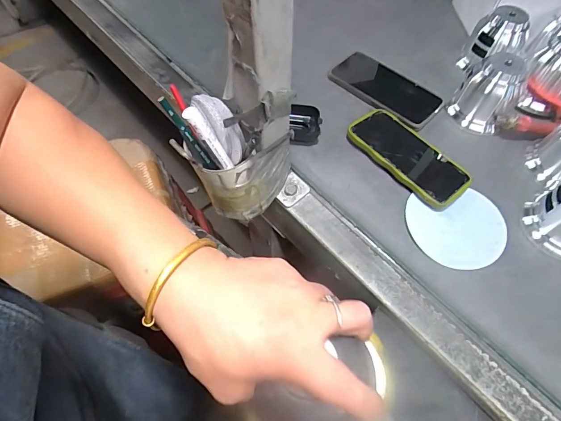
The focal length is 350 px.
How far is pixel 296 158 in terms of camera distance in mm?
469

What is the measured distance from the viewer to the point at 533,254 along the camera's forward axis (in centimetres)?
41.0

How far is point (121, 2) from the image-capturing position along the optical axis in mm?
671

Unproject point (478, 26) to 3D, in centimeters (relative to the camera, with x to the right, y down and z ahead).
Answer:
(29.9, -27.9, 53.0)

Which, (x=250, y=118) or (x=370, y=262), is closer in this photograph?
(x=250, y=118)

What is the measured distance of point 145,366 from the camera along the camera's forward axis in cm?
46.7

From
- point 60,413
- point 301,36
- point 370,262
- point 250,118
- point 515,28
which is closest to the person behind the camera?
point 60,413

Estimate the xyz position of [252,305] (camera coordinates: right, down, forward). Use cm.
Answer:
(-1.6, 5.4, 19.7)

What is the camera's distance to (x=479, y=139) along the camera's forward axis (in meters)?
0.503

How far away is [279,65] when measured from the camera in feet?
0.968

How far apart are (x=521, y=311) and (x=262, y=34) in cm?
38.1

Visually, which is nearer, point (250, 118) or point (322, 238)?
point (250, 118)

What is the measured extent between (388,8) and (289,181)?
49.2 centimetres

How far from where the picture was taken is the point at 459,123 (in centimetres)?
51.5

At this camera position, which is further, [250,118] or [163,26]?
[163,26]

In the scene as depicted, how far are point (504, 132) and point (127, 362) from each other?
1.918 ft

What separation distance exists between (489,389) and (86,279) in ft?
1.927

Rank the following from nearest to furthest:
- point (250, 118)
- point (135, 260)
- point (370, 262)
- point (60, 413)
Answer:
point (135, 260)
point (60, 413)
point (250, 118)
point (370, 262)

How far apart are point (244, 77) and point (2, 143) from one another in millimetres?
191

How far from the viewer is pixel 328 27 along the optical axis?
61.2cm

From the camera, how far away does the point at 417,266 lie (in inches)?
15.65

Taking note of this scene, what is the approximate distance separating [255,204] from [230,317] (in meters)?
0.234

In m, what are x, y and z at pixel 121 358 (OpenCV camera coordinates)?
(-0.185, 0.173, 0.408)
